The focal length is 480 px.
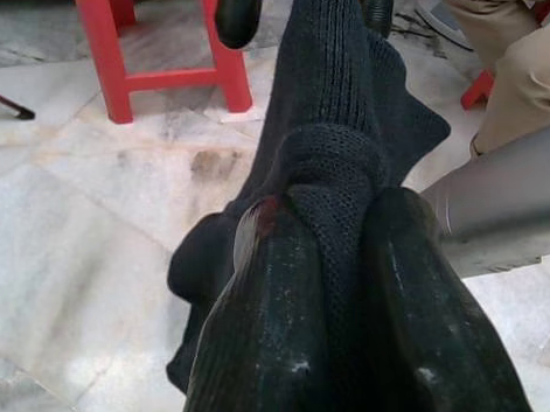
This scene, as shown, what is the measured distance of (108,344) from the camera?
0.872 meters

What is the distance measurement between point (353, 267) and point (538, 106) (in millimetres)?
718

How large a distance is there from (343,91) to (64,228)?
99.0 centimetres

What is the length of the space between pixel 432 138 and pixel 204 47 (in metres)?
1.175

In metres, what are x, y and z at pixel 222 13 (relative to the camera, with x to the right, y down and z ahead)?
(-0.018, -0.068, 0.164)

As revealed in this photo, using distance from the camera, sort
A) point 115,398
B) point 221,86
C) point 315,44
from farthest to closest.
1. point 221,86
2. point 115,398
3. point 315,44

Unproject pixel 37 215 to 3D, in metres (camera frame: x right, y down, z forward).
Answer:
(-0.487, 0.018, 0.992)

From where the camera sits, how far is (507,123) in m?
0.719

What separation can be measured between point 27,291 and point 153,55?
64.4 centimetres

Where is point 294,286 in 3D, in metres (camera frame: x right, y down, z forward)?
(0.003, 0.011, 0.063)

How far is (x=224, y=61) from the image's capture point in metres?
1.017

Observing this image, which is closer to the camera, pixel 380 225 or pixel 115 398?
pixel 380 225

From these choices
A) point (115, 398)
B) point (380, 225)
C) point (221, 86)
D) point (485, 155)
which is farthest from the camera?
point (221, 86)

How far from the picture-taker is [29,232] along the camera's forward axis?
0.974 m

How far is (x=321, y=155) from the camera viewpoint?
0.086m

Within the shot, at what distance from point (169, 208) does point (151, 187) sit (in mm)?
68

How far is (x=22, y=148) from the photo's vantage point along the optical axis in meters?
1.067

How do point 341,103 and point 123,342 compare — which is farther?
point 123,342

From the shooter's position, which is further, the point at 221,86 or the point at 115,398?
the point at 221,86

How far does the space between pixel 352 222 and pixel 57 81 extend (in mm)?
1247

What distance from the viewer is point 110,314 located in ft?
2.944

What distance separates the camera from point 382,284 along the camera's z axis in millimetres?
65

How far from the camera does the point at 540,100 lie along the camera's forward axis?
659mm
